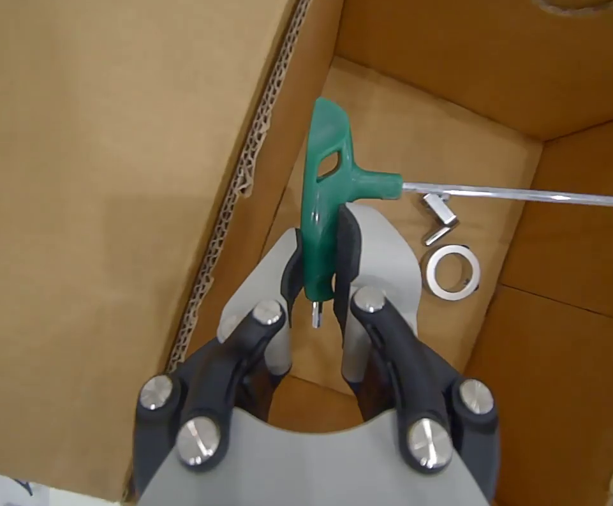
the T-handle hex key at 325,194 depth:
12.2 centimetres
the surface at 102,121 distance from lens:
11.2 centimetres
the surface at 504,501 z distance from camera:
21.7 centimetres
